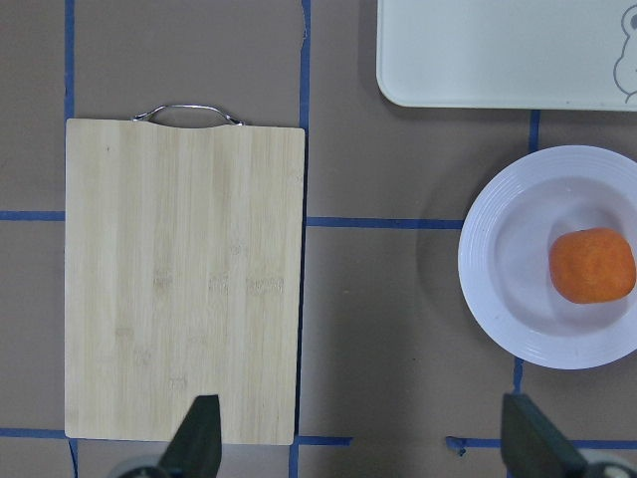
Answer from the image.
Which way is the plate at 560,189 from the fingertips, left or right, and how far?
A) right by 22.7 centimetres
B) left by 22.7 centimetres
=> A
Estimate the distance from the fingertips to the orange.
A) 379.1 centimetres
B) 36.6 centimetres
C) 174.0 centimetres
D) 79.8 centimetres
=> B
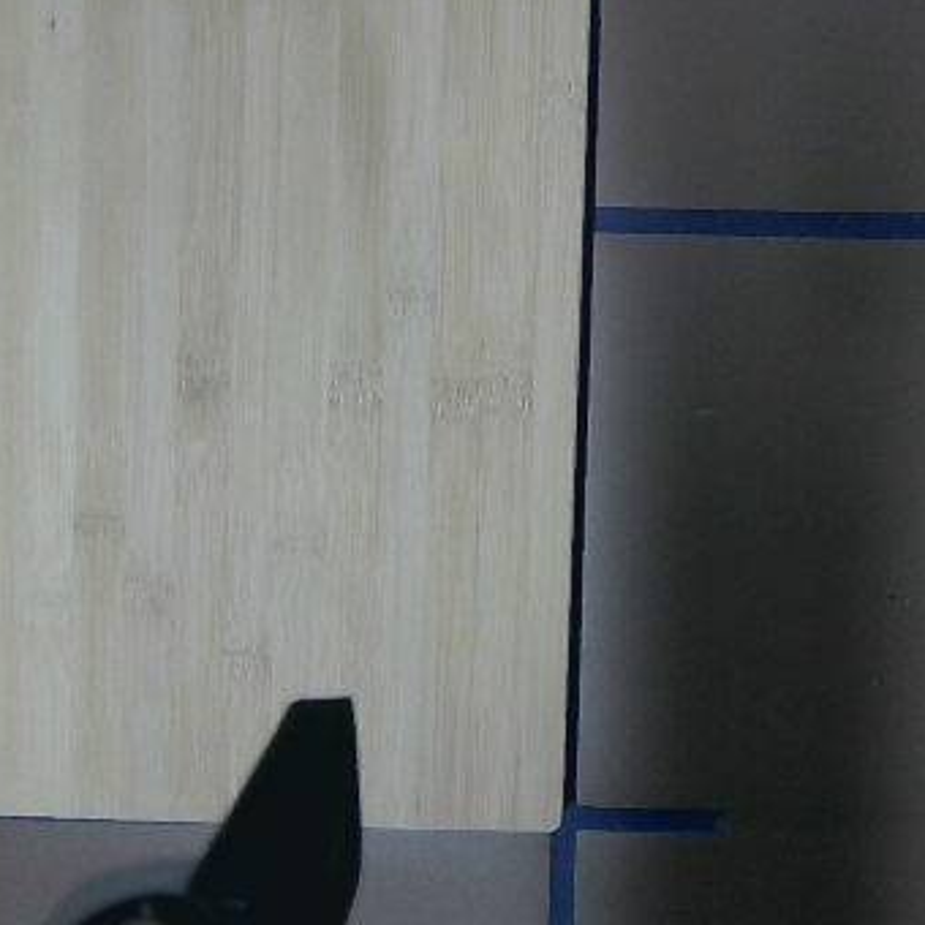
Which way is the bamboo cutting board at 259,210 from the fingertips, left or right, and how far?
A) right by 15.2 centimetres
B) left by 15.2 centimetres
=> B
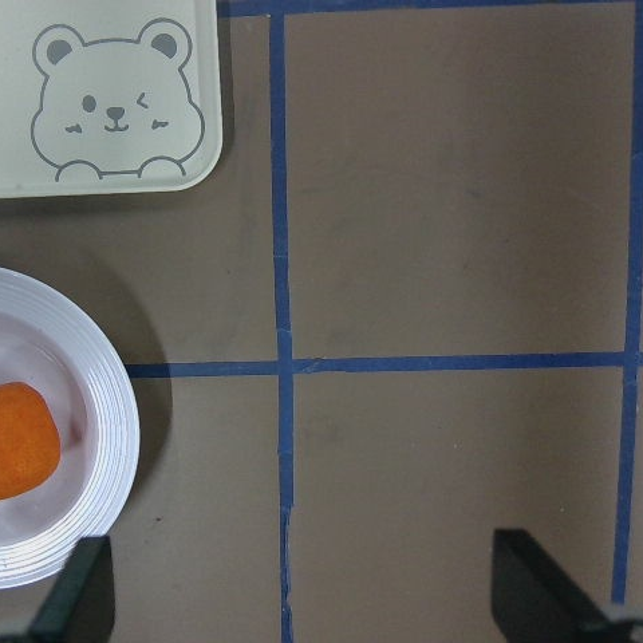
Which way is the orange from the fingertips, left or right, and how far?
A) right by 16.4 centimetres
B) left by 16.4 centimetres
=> B
